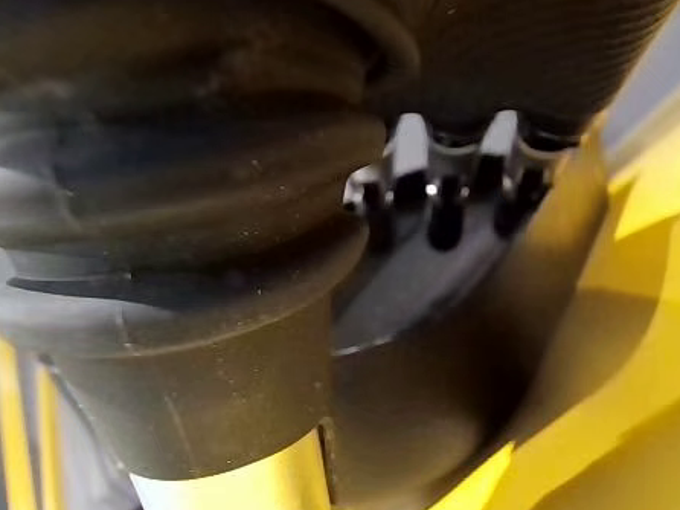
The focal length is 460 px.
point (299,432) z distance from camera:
7.1 cm
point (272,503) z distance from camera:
7.1 cm
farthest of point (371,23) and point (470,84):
point (470,84)
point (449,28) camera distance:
7.3 cm
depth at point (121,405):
6.5 cm
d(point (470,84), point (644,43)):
3.0 cm
